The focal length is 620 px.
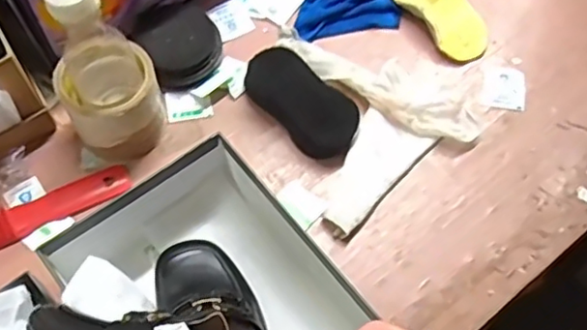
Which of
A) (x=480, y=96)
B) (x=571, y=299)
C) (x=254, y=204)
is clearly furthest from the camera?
(x=571, y=299)

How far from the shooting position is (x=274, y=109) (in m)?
0.615

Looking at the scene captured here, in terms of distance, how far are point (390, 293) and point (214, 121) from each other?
0.251 m

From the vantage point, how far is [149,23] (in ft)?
2.178

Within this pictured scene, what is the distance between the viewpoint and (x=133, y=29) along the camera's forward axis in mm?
659

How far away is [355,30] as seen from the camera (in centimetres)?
70.1

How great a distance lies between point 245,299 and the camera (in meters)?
0.493

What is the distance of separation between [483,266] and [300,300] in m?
0.174

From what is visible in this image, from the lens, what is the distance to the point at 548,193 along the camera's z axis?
0.601 m

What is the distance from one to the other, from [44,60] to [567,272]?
3.687 ft

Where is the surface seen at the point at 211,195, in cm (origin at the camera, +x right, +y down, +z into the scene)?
(-7.6, 2.9, 56.9)

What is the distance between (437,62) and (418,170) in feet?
0.449

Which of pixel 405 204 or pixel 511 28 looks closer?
pixel 405 204

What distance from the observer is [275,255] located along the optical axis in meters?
0.552

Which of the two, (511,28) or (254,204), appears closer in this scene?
(254,204)

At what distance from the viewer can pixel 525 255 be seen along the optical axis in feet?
1.867

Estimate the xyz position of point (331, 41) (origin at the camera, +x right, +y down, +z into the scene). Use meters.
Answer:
(0.040, -0.132, 0.675)

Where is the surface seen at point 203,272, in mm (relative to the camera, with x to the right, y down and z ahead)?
(-75, 89, 505)

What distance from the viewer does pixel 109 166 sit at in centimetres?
60.1

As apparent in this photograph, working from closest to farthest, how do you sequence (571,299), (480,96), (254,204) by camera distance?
1. (254,204)
2. (480,96)
3. (571,299)

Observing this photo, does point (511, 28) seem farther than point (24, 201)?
Yes

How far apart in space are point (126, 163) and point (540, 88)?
1.431 feet

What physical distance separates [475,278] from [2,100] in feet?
1.476
